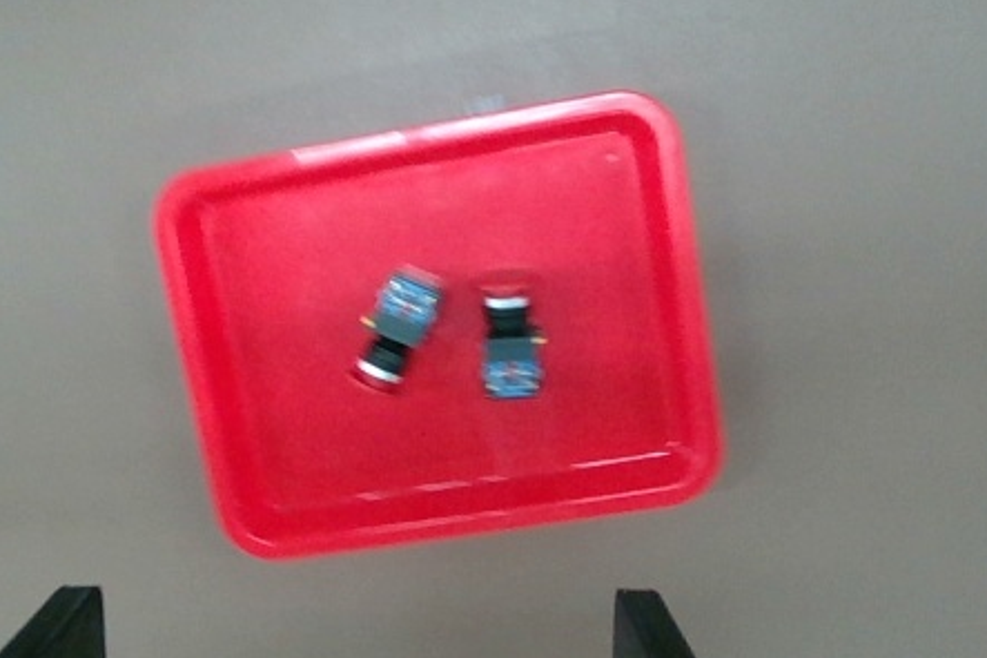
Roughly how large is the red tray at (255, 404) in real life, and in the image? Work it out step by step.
Physical size: about 33.0 cm
Edges: (184, 370), (701, 290)
Size in the image = sqrt((701 - 184)^2 + (370 - 290)^2) = 523 px
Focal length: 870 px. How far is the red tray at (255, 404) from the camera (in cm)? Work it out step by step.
Distance from the camera = focal length * physical size / size in the image = 870 * 33.0 / 523 = 54.9 cm
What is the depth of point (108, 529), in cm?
61.2
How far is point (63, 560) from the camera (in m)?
0.618
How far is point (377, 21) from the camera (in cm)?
54.5
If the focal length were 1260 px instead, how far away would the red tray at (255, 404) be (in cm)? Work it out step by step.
Distance from the camera = focal length * physical size / size in the image = 1260 * 33.0 / 523 = 79.5 cm
